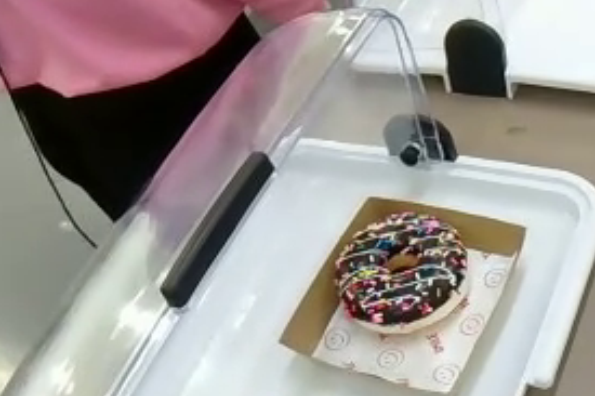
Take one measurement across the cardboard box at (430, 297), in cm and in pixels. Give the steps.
Actual size ≈ 13.1 cm
Endpoints: (326, 262), (495, 320)
Apparent size = sqrt((495 - 326)^2 + (320 - 262)^2) = 179 px
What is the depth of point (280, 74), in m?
0.452
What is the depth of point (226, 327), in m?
0.580
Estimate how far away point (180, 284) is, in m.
0.356
